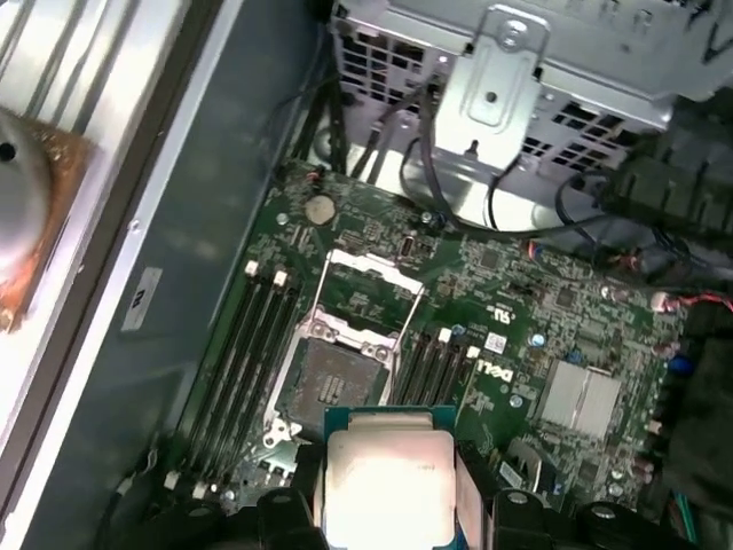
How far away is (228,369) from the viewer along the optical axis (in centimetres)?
31.0

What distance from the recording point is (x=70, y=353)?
16.5 centimetres

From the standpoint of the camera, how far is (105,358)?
0.193m

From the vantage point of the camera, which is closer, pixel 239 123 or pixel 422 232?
pixel 239 123

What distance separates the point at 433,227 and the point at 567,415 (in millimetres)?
154

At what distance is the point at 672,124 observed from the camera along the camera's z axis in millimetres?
243

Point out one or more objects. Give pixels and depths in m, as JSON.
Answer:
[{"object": "green board", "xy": [504, 265], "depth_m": 0.317}, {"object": "cover", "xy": [378, 267], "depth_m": 0.317}]

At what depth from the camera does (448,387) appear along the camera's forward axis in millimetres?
305

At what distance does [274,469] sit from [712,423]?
27.1cm

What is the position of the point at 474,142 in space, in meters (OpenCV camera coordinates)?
(0.059, -0.073, 0.241)

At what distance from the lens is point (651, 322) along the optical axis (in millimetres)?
313

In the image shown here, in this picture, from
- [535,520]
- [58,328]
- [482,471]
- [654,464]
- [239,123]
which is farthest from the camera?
[654,464]

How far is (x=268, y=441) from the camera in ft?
1.007

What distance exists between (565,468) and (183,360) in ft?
0.859

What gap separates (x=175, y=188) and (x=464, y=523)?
16.0cm

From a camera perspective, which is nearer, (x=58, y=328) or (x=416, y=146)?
(x=58, y=328)

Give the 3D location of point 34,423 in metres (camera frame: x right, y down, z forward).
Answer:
(-0.119, 0.052, 0.162)

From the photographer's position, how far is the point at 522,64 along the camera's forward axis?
243 mm
